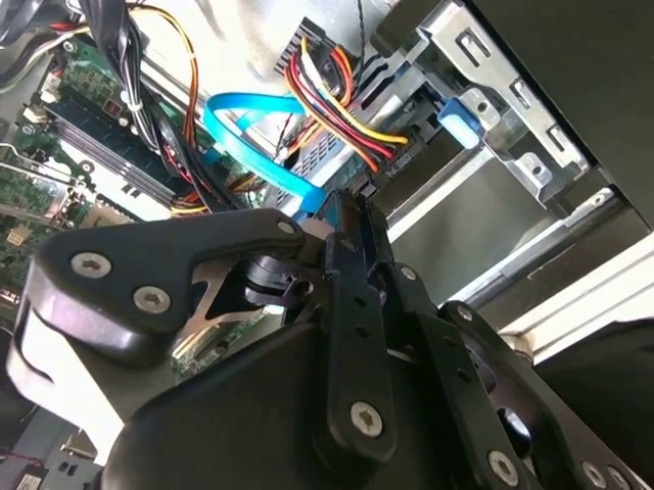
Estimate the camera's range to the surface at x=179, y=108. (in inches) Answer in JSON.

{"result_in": 11.4}

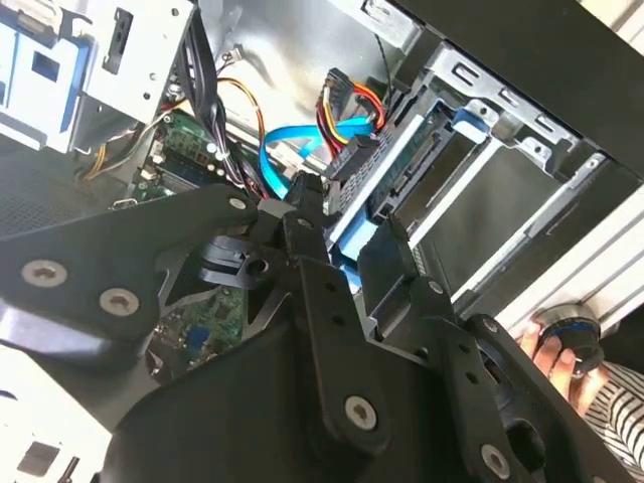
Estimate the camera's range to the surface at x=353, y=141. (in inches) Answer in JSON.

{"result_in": 6.5}

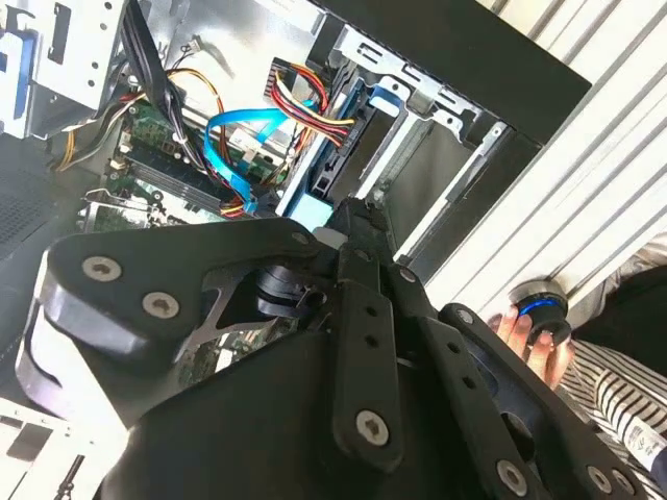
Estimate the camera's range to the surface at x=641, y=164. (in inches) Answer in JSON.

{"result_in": 16.0}

